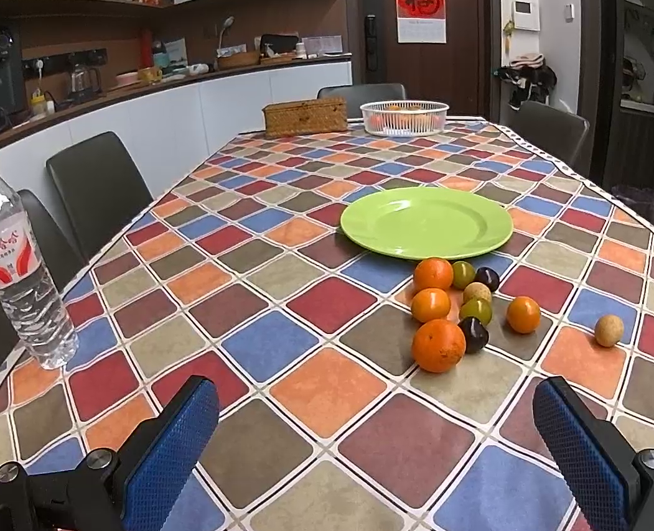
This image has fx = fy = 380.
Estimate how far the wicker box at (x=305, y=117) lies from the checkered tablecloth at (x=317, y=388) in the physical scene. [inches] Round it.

39 inches

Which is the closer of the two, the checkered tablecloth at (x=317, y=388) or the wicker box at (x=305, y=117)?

The checkered tablecloth

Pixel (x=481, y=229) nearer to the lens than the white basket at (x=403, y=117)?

Yes

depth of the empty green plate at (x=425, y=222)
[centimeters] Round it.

49 centimeters

